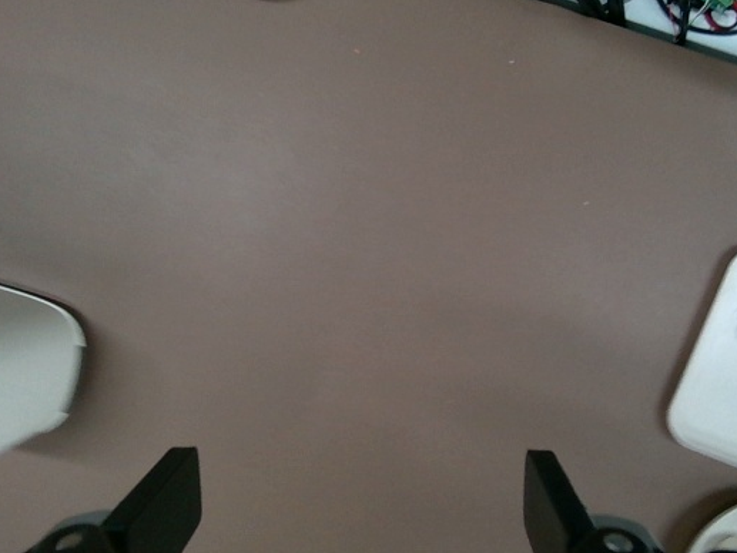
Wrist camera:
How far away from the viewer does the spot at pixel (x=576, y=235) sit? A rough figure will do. 55 centimetres
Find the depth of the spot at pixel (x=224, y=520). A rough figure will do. 58 centimetres
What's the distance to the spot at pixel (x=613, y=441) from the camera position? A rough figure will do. 56 centimetres
